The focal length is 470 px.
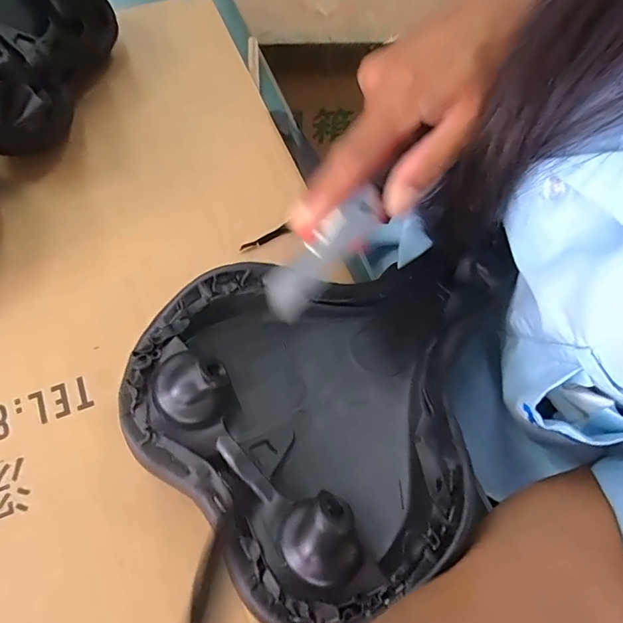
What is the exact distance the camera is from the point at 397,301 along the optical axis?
265 mm

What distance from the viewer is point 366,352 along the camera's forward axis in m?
0.249

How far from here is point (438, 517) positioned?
0.643 feet

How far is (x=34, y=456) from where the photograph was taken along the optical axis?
249mm

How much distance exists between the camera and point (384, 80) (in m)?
0.222

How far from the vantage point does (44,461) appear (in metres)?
0.248

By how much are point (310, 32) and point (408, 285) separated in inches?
21.95

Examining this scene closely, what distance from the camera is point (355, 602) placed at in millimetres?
188

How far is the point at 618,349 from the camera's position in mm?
178

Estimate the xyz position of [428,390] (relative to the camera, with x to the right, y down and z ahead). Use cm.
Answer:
(5.8, 3.9, 23.3)

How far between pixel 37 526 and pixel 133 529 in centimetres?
4.6

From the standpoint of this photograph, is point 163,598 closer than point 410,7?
Yes

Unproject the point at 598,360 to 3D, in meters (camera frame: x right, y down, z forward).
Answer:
(0.117, 0.020, 0.189)

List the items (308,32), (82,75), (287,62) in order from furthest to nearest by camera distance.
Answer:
(287,62) → (308,32) → (82,75)

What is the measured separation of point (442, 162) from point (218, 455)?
6.99 inches

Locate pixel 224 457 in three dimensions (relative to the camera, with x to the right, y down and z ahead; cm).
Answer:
(-4.0, 6.8, 21.7)

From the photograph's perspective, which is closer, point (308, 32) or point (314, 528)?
point (314, 528)

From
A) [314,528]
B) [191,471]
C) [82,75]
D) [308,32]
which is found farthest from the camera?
[308,32]

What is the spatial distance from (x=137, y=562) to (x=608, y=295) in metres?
0.246

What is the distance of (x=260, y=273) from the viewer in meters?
0.235

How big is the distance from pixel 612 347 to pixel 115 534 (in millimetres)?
247

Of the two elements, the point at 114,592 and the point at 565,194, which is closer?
the point at 565,194

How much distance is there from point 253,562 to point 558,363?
0.538 ft
